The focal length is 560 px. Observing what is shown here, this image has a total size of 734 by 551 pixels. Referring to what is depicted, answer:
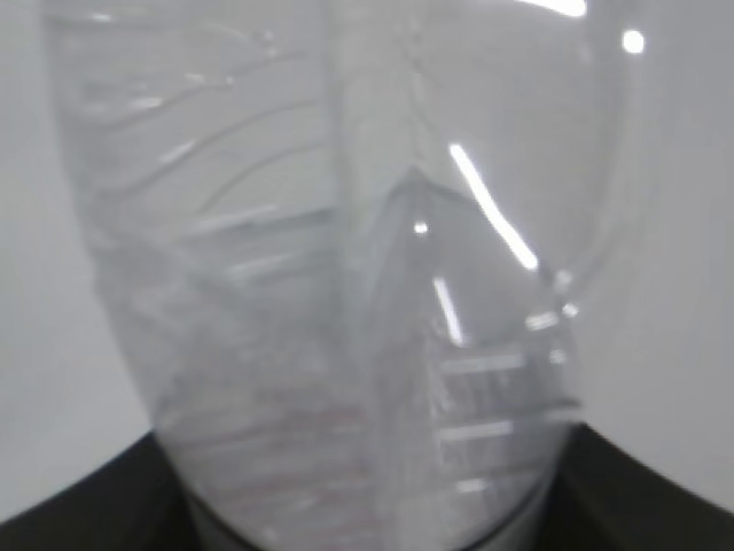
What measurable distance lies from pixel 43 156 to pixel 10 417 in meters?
0.132

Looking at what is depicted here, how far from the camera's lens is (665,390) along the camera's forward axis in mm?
272

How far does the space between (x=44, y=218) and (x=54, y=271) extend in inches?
1.15

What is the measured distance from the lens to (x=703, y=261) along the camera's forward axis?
0.290 metres

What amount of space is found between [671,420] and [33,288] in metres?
0.312

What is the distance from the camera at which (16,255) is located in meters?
0.275

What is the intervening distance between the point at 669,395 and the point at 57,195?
0.323 meters

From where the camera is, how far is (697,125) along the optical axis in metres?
0.310

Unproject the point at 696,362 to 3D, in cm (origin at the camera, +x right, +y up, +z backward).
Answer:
(16.1, -5.3, -27.9)

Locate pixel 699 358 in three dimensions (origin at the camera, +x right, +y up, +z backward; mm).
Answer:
(163, -51, -280)

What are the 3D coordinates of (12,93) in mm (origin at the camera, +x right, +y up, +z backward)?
(-181, 82, -287)

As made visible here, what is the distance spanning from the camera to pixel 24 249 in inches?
10.92

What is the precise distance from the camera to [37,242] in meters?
0.283

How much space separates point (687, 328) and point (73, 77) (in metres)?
0.350

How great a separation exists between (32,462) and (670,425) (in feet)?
0.977

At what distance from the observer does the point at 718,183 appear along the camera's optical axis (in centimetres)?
30.4

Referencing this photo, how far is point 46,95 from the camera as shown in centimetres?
30.7

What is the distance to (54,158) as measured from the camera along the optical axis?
0.997 feet
